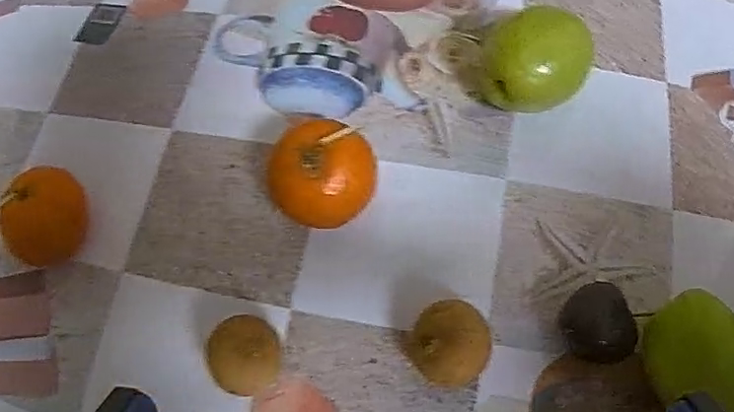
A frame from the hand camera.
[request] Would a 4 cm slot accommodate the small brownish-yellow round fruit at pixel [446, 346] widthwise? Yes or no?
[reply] Yes.
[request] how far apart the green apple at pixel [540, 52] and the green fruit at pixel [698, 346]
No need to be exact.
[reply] Roughly 11 cm.
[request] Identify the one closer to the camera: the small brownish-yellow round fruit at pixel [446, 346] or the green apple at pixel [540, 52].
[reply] The small brownish-yellow round fruit.
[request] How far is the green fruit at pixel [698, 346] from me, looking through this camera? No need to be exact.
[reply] Roughly 17 cm.
